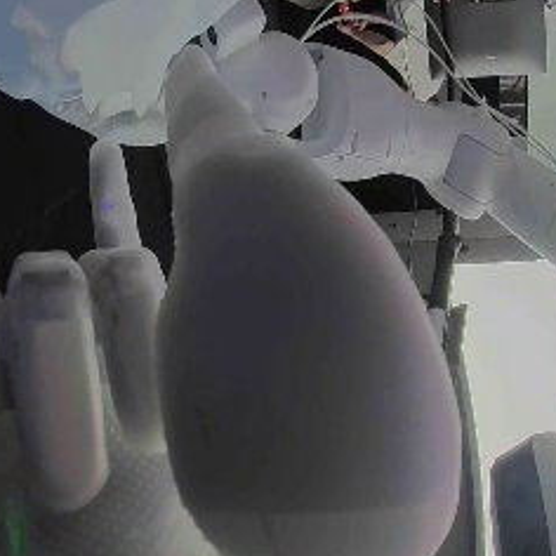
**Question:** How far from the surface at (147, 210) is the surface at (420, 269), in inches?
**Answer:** about 74.1 inches

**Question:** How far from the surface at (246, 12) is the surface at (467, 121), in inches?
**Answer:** about 13.0 inches

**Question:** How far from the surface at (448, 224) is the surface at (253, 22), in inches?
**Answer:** about 25.6 inches

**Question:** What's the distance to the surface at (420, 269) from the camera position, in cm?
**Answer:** about 217.4 centimeters

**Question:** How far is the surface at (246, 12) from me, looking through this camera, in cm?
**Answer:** about 23.4 centimeters

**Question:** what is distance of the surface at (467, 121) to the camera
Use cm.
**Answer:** about 39.2 centimeters

